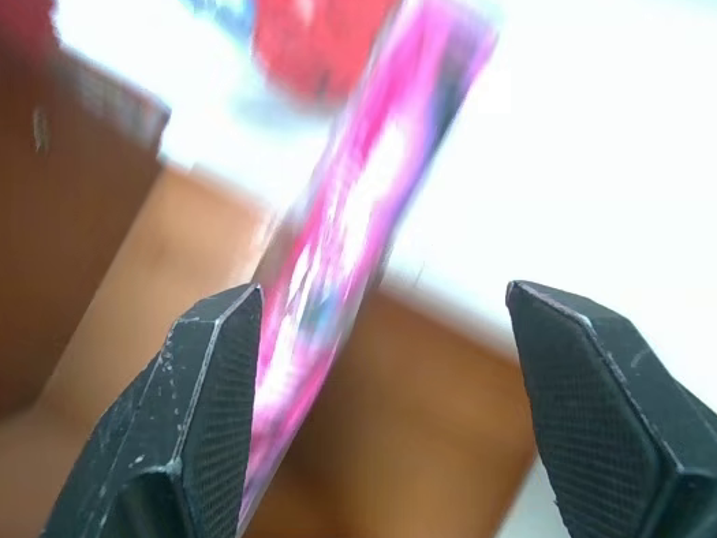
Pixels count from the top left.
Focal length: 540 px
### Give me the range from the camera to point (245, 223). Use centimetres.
around 32.3 cm

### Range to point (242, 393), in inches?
around 3.5 in

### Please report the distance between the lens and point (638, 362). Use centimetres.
around 7.1 cm

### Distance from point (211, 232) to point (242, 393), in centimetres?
around 24.8 cm

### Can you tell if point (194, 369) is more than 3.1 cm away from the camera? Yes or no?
yes

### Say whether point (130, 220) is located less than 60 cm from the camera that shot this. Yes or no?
yes

